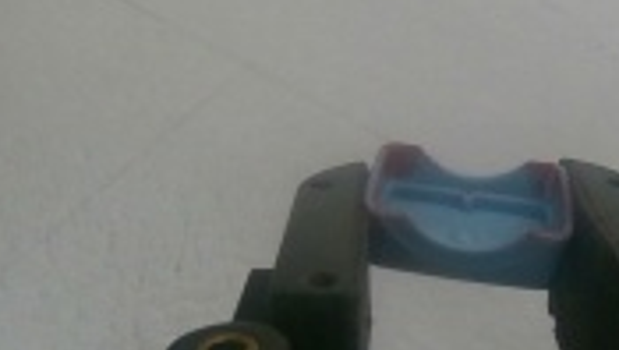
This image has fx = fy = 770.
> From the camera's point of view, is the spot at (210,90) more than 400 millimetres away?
nope
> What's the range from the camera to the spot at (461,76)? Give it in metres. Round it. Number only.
0.20
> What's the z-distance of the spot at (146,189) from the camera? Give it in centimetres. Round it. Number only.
17
